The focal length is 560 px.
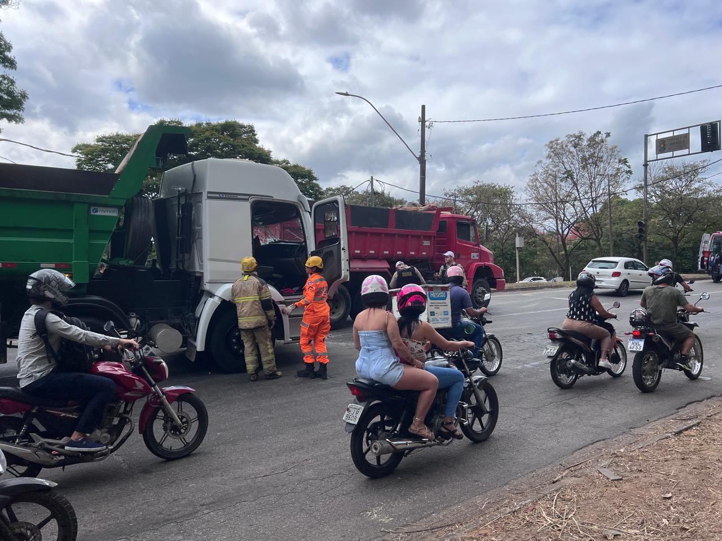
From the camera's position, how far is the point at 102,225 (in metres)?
6.85

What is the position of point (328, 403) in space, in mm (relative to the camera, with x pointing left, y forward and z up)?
(381, 6480, -1534)

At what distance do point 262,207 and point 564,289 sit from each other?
16.9 meters

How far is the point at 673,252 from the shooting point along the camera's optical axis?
124 ft

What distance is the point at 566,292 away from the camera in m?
21.2

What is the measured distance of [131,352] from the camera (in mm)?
4559

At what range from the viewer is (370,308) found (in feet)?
14.5

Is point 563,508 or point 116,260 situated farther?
point 116,260

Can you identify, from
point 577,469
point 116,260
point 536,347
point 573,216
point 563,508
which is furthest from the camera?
point 573,216

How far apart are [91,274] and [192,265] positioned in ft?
4.83

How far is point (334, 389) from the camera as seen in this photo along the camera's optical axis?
7078 mm

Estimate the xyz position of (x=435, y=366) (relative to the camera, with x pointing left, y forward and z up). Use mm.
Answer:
(-605, 4578, -780)

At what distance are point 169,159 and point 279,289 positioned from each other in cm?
267

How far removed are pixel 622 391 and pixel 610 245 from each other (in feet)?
90.1

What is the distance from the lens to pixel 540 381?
7.42 metres

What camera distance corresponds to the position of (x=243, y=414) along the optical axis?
610 centimetres

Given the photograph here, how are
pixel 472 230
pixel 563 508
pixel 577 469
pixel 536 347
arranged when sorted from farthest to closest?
1. pixel 472 230
2. pixel 536 347
3. pixel 577 469
4. pixel 563 508

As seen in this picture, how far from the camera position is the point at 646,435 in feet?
17.0

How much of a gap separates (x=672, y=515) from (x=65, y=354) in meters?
4.28

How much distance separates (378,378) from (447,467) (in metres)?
1.02

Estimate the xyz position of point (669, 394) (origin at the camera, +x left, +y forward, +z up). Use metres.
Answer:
(-3.70, 6.73, -1.49)

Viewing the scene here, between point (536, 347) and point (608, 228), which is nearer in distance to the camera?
point (536, 347)

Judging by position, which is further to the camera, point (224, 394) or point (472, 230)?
point (472, 230)
